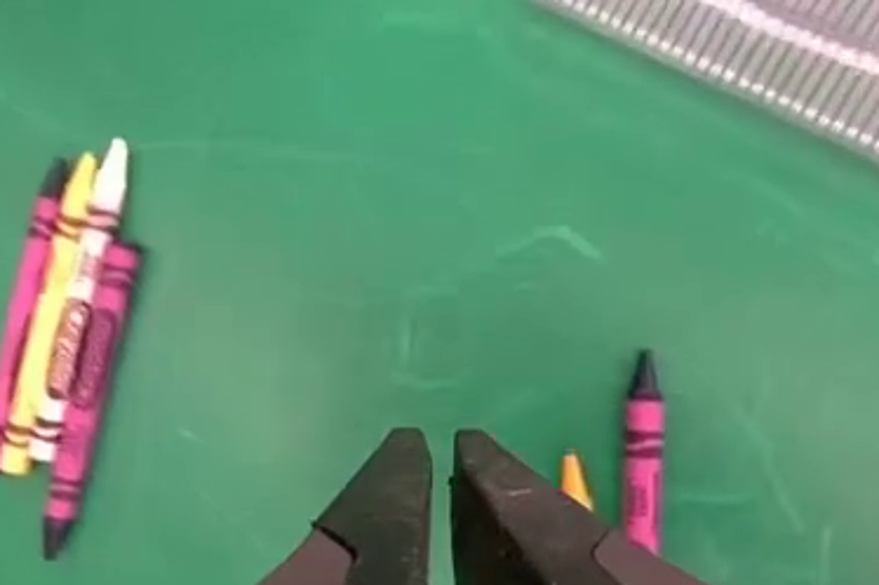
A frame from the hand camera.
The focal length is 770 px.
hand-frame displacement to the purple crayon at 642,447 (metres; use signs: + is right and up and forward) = [0.052, -0.030, 0.063]
